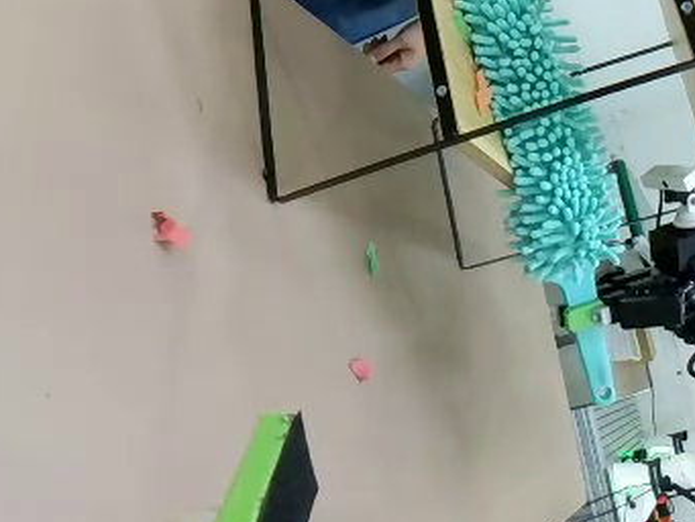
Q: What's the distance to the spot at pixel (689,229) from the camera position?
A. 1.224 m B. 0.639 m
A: B. 0.639 m
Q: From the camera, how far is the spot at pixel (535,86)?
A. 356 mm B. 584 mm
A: B. 584 mm
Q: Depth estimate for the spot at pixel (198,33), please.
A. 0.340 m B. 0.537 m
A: B. 0.537 m
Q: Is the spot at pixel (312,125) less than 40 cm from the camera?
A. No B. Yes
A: A. No
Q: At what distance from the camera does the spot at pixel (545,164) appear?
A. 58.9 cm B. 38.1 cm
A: A. 58.9 cm
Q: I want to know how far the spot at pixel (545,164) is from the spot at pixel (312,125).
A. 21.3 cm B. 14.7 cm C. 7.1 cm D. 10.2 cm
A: A. 21.3 cm
